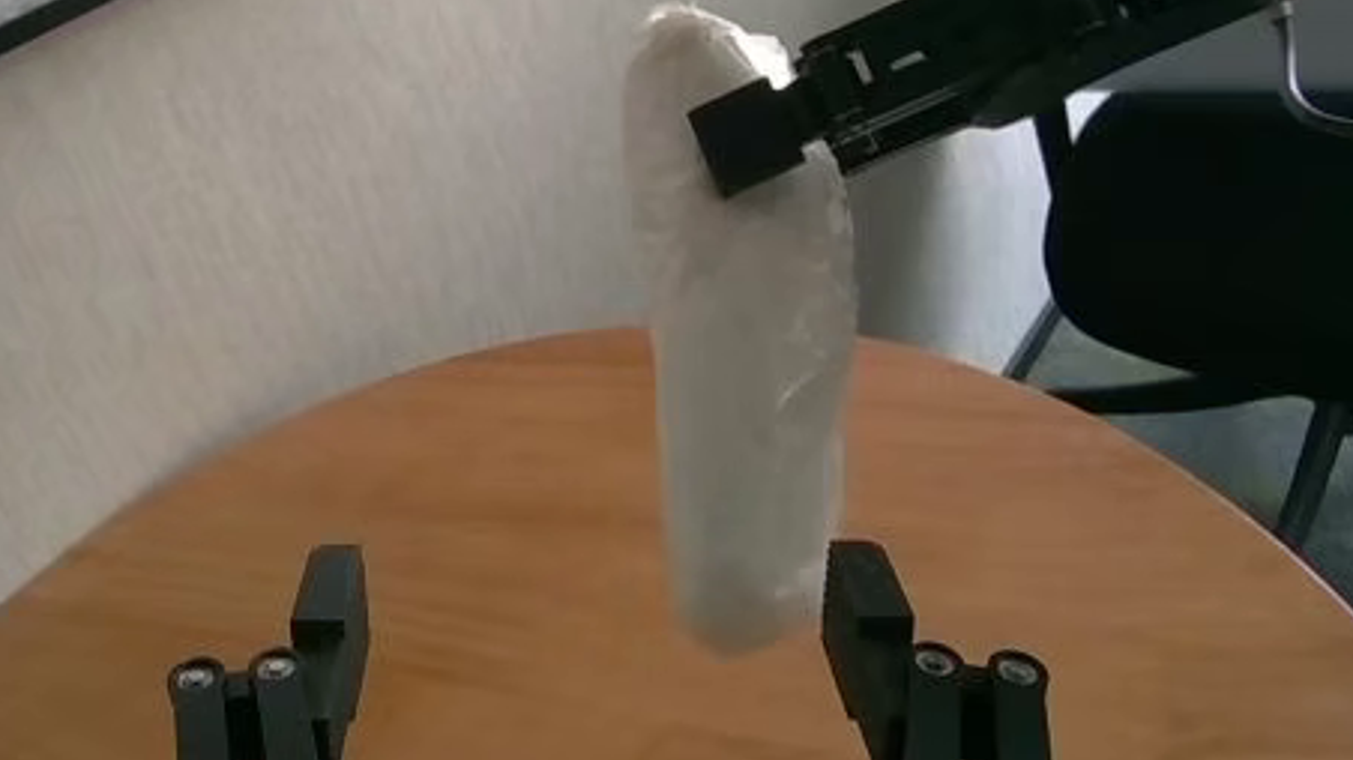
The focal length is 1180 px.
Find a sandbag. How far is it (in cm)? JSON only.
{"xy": [752, 384], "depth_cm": 22.6}
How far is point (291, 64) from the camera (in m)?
0.67
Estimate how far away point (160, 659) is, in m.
0.51
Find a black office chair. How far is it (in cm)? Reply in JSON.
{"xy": [1255, 267], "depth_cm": 98.9}
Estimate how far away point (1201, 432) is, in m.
1.48
